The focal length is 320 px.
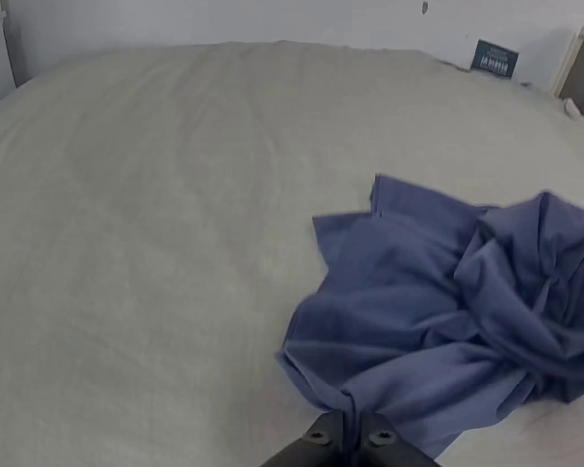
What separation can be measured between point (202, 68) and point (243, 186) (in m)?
0.480

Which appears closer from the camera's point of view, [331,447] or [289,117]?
[331,447]

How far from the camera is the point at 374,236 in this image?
0.851 feet

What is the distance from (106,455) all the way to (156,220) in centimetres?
21.1

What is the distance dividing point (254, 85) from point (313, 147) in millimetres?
246

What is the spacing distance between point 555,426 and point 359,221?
24.4cm

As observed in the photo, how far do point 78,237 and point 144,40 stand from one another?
3.459ft

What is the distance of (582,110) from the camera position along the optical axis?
71.0 cm

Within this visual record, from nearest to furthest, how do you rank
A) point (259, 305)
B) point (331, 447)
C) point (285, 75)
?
point (331, 447), point (259, 305), point (285, 75)

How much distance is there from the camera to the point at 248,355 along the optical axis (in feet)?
0.686

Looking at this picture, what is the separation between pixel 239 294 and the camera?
244mm

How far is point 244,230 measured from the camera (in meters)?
0.292

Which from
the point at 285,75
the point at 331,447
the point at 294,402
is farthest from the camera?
the point at 285,75

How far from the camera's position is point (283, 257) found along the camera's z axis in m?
0.272

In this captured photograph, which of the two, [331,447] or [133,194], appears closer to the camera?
[331,447]

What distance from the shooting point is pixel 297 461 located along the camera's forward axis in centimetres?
7.0

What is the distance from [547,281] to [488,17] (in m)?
1.118

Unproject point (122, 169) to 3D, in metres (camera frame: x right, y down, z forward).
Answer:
(-0.212, -0.083, 0.362)

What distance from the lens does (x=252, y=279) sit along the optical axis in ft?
0.838

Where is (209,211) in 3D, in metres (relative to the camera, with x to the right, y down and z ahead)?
(-0.081, -0.022, 0.308)

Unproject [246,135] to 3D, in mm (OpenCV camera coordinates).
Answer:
(-63, -129, 409)

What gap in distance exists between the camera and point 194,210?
1.015 feet

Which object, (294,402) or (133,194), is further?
(133,194)
